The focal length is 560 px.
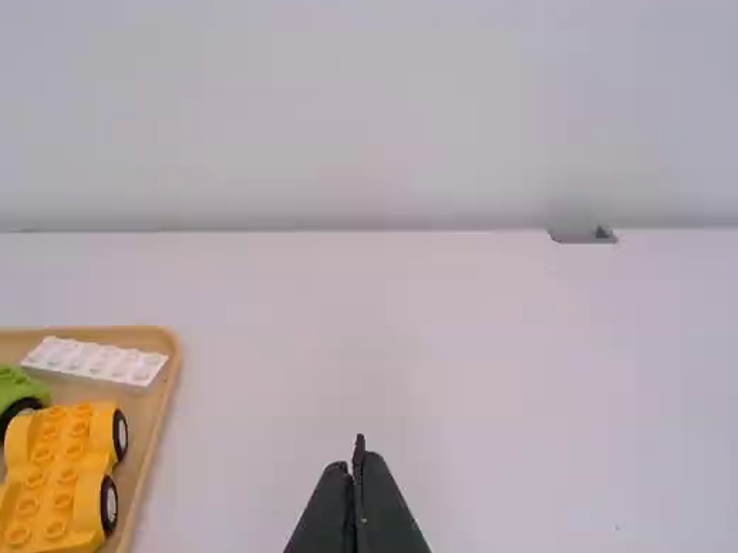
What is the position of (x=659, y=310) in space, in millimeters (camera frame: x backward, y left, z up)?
(-465, -240, -28)

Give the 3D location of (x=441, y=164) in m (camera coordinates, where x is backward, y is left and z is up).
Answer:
(-0.569, -0.073, 0.114)

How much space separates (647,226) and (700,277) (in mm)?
125

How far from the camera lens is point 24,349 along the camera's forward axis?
0.392 m

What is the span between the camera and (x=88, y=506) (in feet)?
0.853

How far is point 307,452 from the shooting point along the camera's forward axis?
1.079ft

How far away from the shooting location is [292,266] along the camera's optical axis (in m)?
0.507

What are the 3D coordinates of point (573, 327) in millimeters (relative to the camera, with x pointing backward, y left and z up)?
(-440, -161, -40)

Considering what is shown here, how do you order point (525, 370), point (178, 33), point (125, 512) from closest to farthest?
point (125, 512) < point (525, 370) < point (178, 33)

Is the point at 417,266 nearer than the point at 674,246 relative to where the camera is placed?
Yes

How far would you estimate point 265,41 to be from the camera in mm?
498

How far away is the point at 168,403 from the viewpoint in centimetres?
35.9

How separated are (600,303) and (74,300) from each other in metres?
0.439

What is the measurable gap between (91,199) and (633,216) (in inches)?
22.72

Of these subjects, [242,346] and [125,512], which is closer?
[125,512]

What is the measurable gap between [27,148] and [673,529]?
1.996 feet

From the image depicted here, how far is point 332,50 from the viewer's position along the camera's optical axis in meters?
0.506

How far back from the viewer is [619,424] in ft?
1.170

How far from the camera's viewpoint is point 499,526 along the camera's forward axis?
0.292 m

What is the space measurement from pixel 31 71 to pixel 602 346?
1.788 feet

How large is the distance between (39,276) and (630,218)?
0.597 m

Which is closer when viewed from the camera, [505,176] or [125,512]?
[125,512]

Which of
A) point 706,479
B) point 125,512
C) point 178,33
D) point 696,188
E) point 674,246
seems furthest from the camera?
point 696,188
